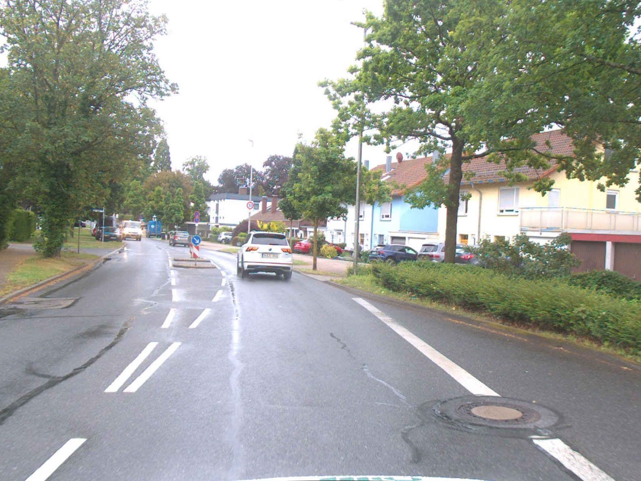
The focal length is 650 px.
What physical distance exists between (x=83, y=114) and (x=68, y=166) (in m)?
2.11

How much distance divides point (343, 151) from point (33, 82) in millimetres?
14343

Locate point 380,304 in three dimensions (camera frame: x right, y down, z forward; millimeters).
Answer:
(1398, 1418, 15009)

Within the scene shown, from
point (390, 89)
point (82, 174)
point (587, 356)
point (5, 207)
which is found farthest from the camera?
point (5, 207)

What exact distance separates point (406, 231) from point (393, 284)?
96.5 feet

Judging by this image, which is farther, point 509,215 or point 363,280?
point 509,215

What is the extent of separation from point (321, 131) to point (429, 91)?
13.0m

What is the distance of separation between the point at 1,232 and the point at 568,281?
3166 cm

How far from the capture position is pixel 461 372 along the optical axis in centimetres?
744

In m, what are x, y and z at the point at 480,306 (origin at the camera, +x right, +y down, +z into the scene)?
(3.21, 1.25, 12.88)

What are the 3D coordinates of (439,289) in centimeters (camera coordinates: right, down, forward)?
(258, 101, 1401)

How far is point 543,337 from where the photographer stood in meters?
9.95

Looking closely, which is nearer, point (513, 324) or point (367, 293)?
point (513, 324)

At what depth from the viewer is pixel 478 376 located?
7.23 metres

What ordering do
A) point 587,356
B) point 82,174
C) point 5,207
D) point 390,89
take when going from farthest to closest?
1. point 5,207
2. point 82,174
3. point 390,89
4. point 587,356

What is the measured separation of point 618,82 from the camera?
37.0ft

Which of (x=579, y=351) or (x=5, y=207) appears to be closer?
(x=579, y=351)

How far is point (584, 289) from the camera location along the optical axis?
9639mm

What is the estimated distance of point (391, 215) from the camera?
50623mm

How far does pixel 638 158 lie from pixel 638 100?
1.28 meters

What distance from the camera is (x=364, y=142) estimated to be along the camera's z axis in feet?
67.1

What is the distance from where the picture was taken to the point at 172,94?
27344mm

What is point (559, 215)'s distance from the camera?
3139cm
